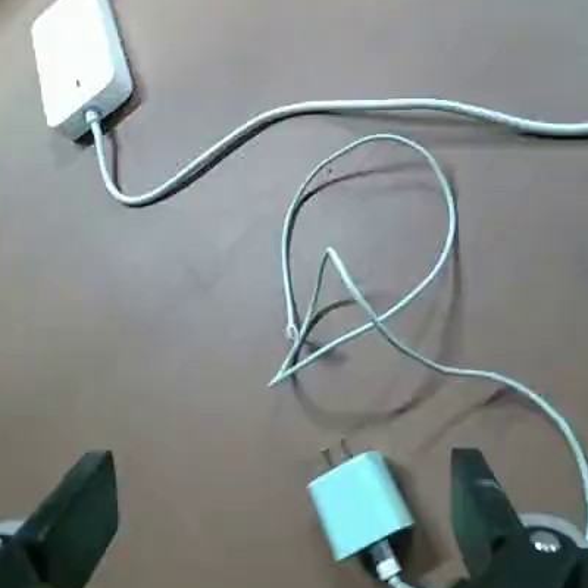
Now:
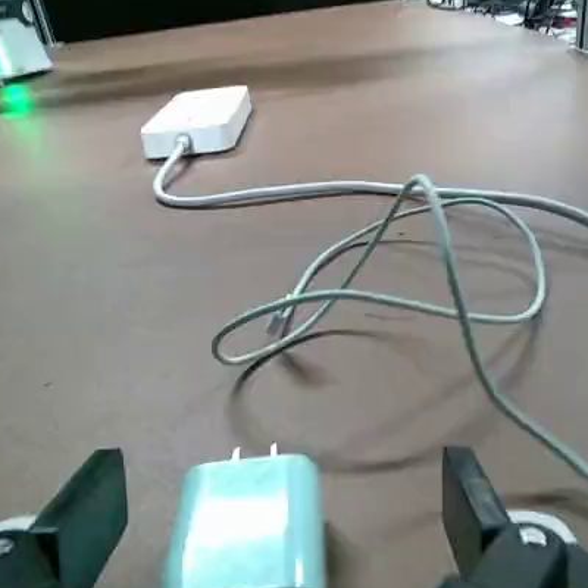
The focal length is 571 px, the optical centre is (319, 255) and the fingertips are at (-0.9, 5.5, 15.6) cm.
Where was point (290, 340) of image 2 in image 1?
[306, 327]
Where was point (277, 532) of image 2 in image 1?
[375, 505]
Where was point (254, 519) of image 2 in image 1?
[361, 503]
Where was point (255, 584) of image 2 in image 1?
[379, 535]
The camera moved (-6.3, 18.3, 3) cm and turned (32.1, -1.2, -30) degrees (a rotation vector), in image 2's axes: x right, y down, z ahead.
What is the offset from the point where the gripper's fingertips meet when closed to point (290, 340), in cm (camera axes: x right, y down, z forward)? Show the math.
Match in image 1: (306, 327)
Lens distortion: small
Corrected for the turn = (306, 327) rotated by (-32.1, 1.2, 30) degrees = (174, 683)
Disparity in y = 683 - 340 = 343 px
Pixels from centre = 683 - 255 = 428 px
Depth = (focal length · move down - pixels from centre · move ahead) / disparity = (571 · 18.3 - 428 · 3) / 343 = (10449.3 - 1284) / 343 = 9165.3 / 343 = 26.7 cm
Right of the camera = (x - centre x) · depth / focal length = (290 - 319) · 26.7 / 571 = -1.4 cm
Down from the camera = (y - centre y) · depth / focal length = (340 - 255) · 26.7 / 571 = 4.0 cm
Offset = (right, down, depth) - fingertips = (-1.4, 4.0, 26.7) - (-0.9, 5.5, 15.6) = (-0.5, -1.5, 11.1) cm
Between the fingers? no
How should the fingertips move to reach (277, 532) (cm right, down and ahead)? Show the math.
Match in image 1: (375, 505)
Lens distortion: small
Corrected for the turn = (375, 505) rotated by (-32.1, 1.2, 30) degrees = (91, 1066)
Disparity in y = 1066 - 532 = 534 px
Pixels from centre = 1066 - 255 = 811 px
Depth = (focal length · move down - pixels from centre · move ahead) / disparity = (571 · 18.3 - 811 · 3) / 534 = (10449.3 - 2433) / 534 = 8016.3 / 534 = 15.0 cm
Right of the camera = (x - centre x) · depth / focal length = (277 - 319) · 15.0 / 571 = -1.1 cm
Down from the camera = (y - centre y) · depth / focal length = (532 - 255) · 15.0 / 571 = 7.3 cm
Offset = (right, down, depth) - fingertips = (-1.1, 7.3, 15.0) - (-0.9, 5.5, 15.6) = (-0.2, 1.8, -0.6) cm
Between the fingers? maybe
